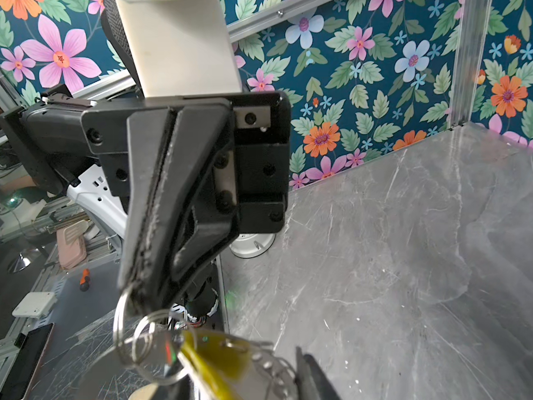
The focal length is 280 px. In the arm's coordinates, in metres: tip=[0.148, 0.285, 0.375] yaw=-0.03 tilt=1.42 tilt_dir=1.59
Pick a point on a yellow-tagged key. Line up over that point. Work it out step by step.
Yellow-tagged key: pixel (215, 371)
Going straight down, the gripper lands at: (239, 367)
Error right in the image ≈ -0.004 m
Error up in the image ≈ -0.005 m
Image right, in the arm's axes = (cos(yaw), sin(yaw)) = (cos(-0.03), sin(-0.03)) = (1.000, -0.030)
Image up, in the arm's axes = (-sin(yaw), cos(yaw)) = (0.030, 1.000)
Move = error right * image right + error up * image up = -0.004 * (1.000, -0.030) + (-0.005) * (0.030, 1.000) = (-0.004, -0.005) m
New position = tip + move = (0.148, 0.285) + (-0.004, -0.005) = (0.144, 0.280) m
Length of the move = sqrt((-0.004)^2 + (-0.005)^2) = 0.006 m
Lined up already (within 0.02 m)? 0.006 < 0.02, so yes
